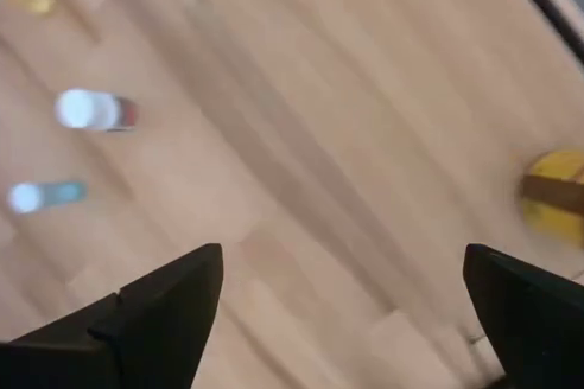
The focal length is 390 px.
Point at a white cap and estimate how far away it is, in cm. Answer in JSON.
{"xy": [25, 196], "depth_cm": 34.8}
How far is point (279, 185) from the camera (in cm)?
38.1
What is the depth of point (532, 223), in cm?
30.6
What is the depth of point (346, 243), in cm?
38.0
